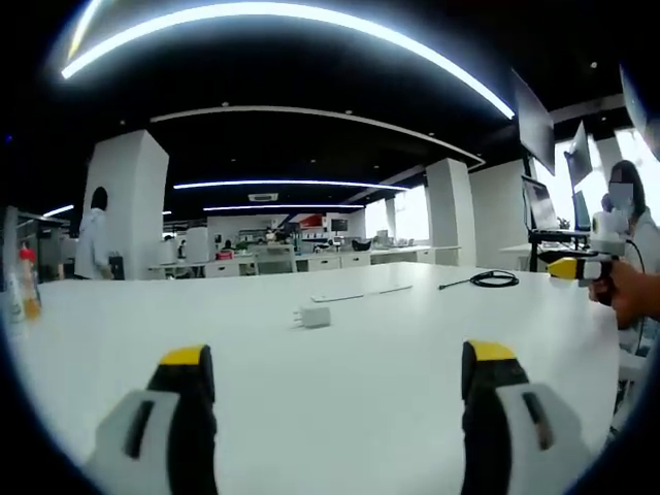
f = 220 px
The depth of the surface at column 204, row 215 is 506 centimetres.
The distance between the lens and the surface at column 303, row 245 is 583 centimetres.
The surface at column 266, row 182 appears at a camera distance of 471 centimetres.
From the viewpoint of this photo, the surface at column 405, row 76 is 187 centimetres away.
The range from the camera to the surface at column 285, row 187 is 516 centimetres.
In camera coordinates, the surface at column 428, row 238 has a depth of 520 centimetres.
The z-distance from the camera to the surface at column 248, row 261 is 232 centimetres.
